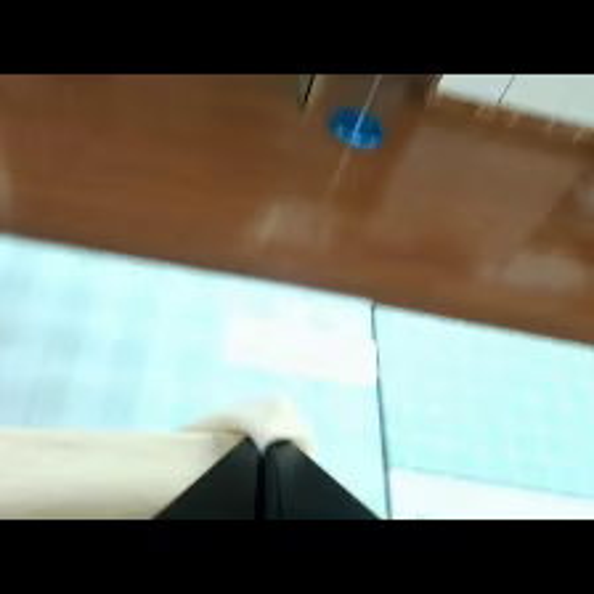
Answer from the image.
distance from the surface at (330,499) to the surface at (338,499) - 0.2 centimetres
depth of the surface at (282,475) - 15.9 centimetres
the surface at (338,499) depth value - 14.1 centimetres
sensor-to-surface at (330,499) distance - 14.1 centimetres
